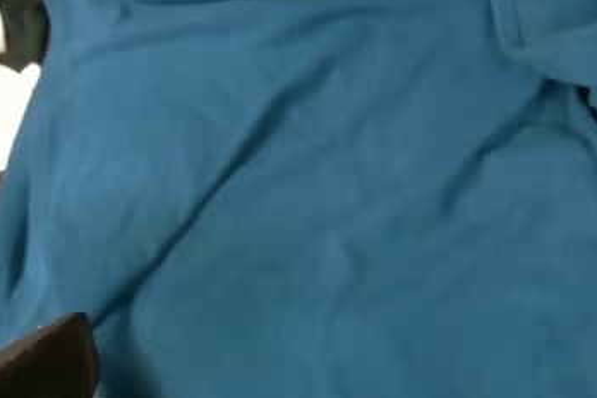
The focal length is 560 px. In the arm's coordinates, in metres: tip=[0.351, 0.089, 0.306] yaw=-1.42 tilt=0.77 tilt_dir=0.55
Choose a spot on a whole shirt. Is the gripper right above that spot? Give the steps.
Whole shirt: at (378, 175)
Where the gripper would land: (538, 308)
Gap right in the image ≈ -0.117 m
Gap up in the image ≈ 0.100 m
Image right, in the arm's axes = (cos(yaw), sin(yaw)) = (cos(-1.42), sin(-1.42)) = (0.150, -0.989)
Image up, in the arm's axes = (-sin(yaw), cos(yaw)) = (0.989, 0.150)
Move = gap right × image right + gap up × image up = -0.117 × (0.150, -0.989) + 0.100 × (0.989, 0.150) = (0.081, 0.131) m
Target = tip + move = (0.351, 0.089) + (0.081, 0.131) = (0.432, 0.220) m
Distance to move = √(0.081² + 0.131²) = 0.154 m
Lined up (within 0.02 m)? 0.154 ≥ 0.02, so no
